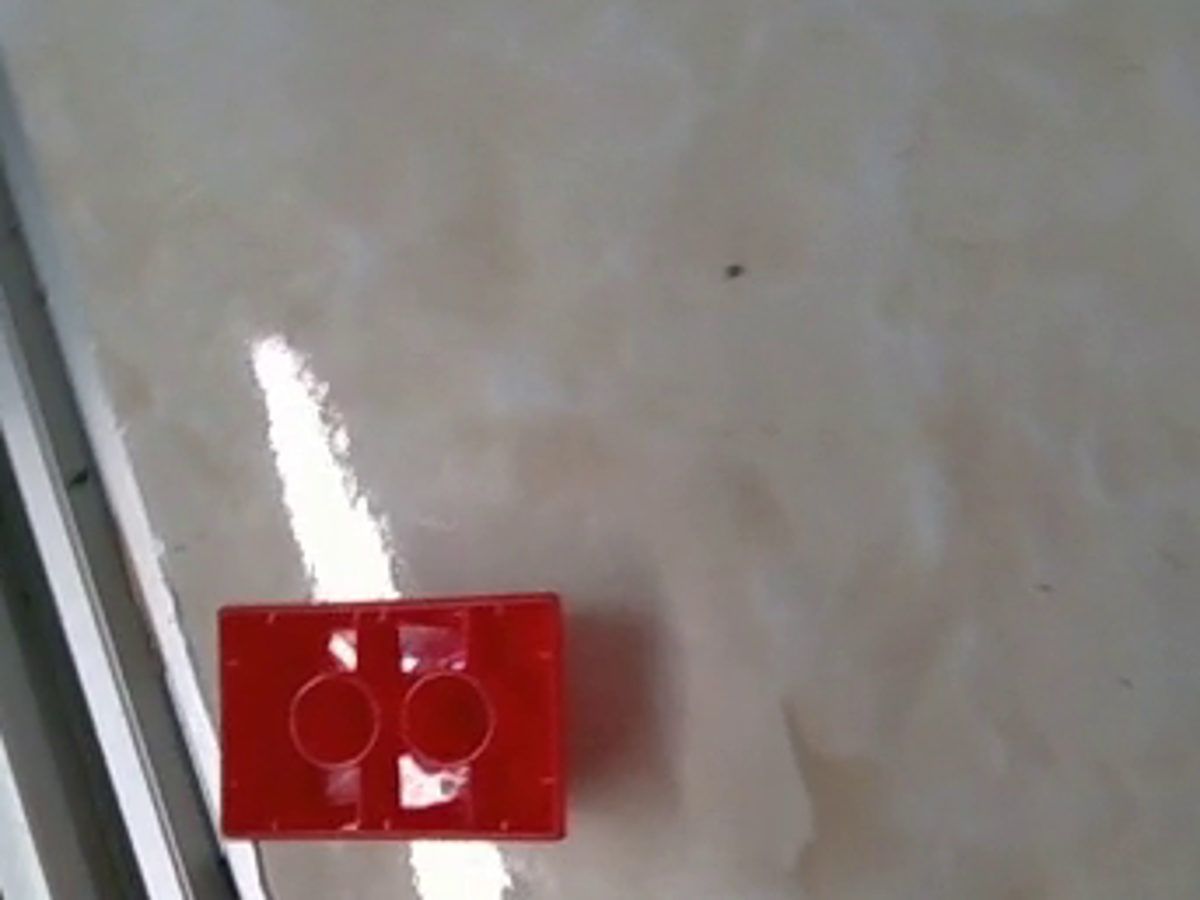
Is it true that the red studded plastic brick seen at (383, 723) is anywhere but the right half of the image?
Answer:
yes
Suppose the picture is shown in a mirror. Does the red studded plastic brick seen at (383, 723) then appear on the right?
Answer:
yes
